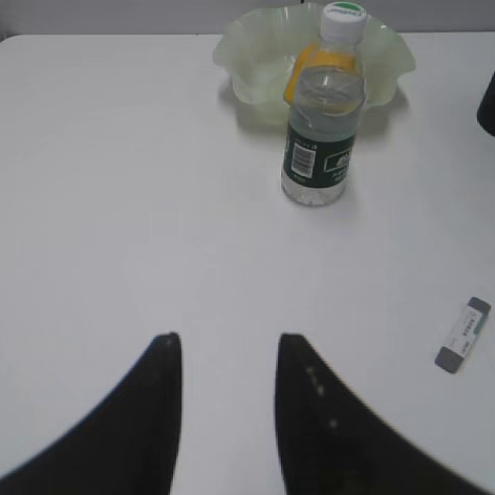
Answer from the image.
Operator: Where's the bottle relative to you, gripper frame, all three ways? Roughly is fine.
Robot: Right 8 centimetres, then up 3 centimetres, then forward 31 centimetres.
